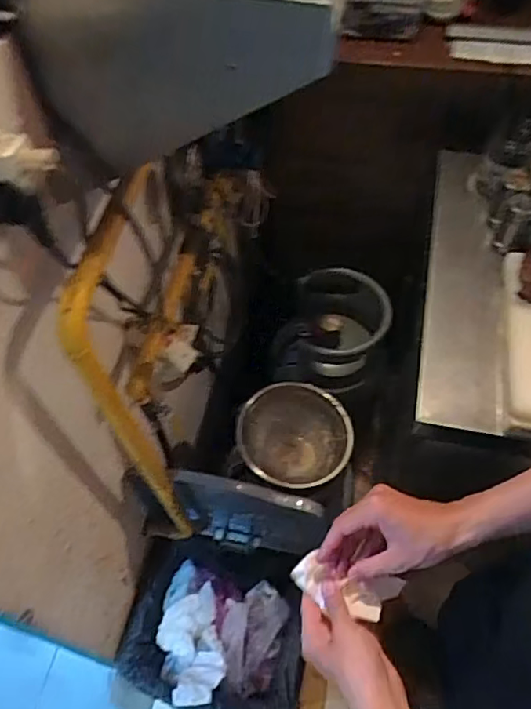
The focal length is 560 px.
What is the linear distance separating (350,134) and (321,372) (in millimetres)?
504

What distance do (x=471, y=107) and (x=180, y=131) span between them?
0.691 m

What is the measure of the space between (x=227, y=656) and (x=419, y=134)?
109.8cm

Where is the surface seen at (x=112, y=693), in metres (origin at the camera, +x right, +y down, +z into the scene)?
(-0.397, 0.881, 1.438)

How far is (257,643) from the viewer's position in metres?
1.083

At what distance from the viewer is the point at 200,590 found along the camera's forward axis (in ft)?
3.638

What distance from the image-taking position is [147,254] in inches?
26.93

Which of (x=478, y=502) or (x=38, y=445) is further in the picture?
(x=38, y=445)

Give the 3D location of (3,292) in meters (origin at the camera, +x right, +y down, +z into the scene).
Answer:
(-0.263, -0.062, 0.557)

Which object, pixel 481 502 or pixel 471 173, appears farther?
pixel 471 173

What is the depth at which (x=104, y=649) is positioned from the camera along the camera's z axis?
3.286ft

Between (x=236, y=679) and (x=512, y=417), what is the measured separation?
2.321ft

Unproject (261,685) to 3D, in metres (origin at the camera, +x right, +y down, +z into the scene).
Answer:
(-0.008, 0.622, 1.044)

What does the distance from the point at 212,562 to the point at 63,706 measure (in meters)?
0.695

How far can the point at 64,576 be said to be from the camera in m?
0.820

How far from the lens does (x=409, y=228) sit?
1.438 metres

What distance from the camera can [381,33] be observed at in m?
1.029

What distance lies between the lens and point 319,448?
44.13 inches

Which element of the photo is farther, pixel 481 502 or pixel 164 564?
pixel 164 564

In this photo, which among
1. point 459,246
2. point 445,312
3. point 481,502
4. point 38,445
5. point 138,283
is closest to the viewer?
point 481,502

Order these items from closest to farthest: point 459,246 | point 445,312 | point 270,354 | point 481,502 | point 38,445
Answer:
point 481,502 → point 38,445 → point 445,312 → point 459,246 → point 270,354

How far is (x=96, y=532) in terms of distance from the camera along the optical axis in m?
0.869

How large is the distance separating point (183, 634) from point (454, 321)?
771 millimetres
